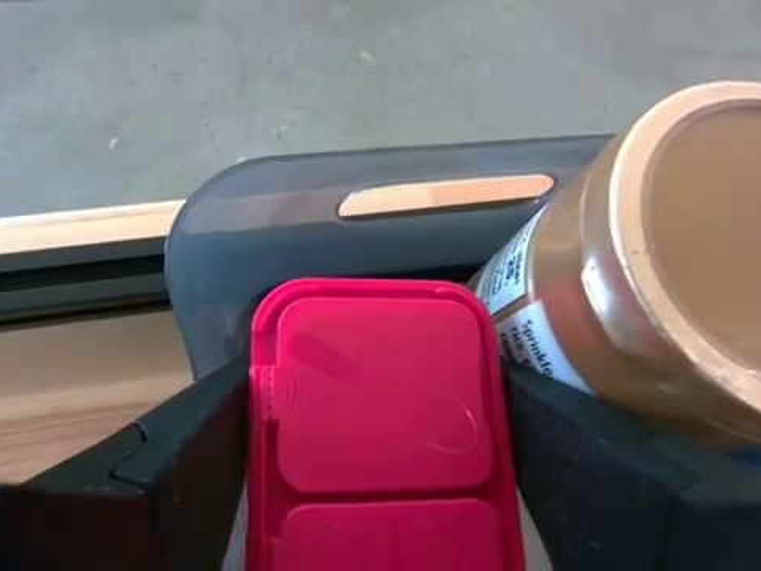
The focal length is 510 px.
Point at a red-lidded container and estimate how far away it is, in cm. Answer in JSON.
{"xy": [371, 395], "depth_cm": 9.0}
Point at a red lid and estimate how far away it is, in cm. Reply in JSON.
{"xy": [278, 414], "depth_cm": 8.8}
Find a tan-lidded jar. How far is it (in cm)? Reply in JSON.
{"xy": [682, 272], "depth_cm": 7.6}
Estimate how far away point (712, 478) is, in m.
0.06
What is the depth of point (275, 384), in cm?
8.9
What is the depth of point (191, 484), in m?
0.07
